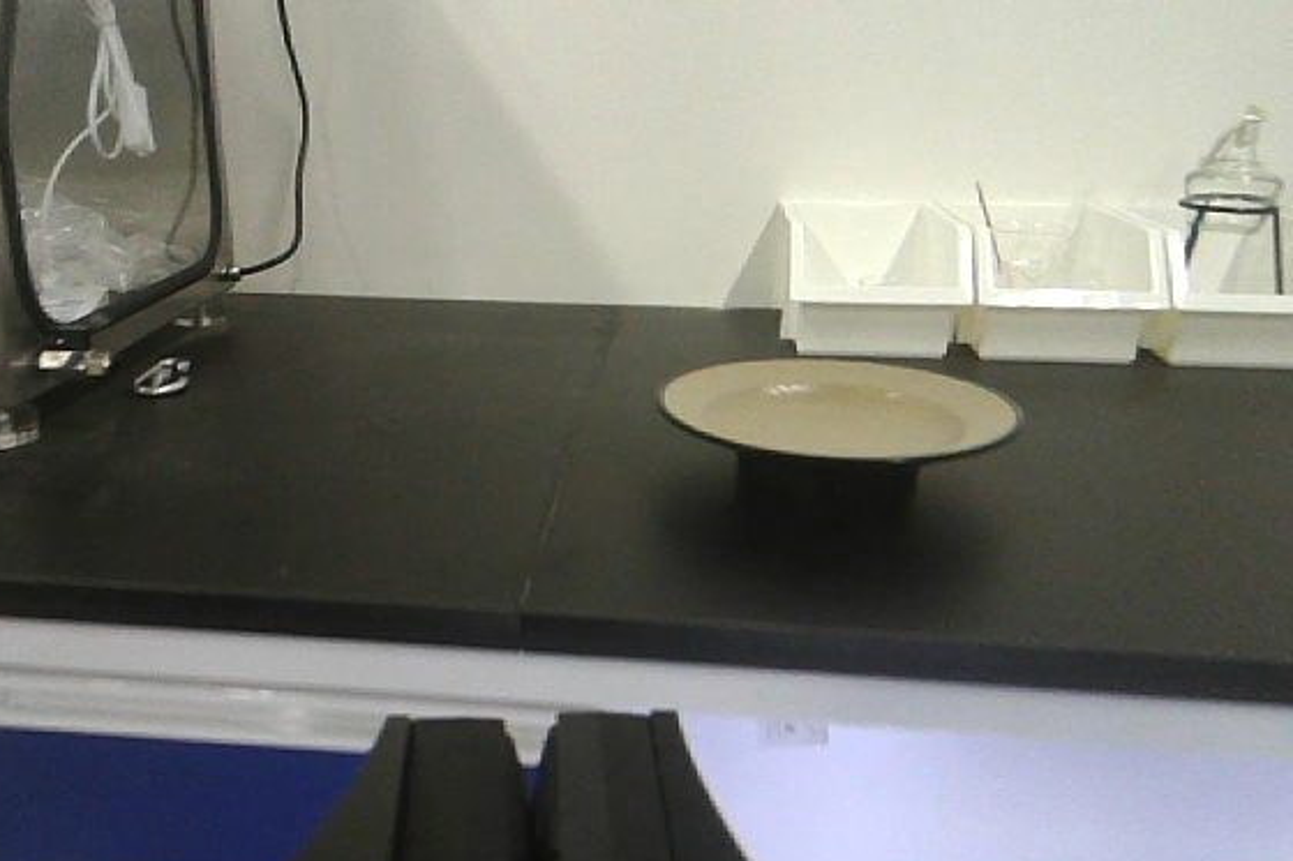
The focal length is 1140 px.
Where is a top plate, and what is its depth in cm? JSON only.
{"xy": [827, 409], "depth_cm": 77.6}
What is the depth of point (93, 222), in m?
0.917
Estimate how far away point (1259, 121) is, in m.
1.014
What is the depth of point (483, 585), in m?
0.606
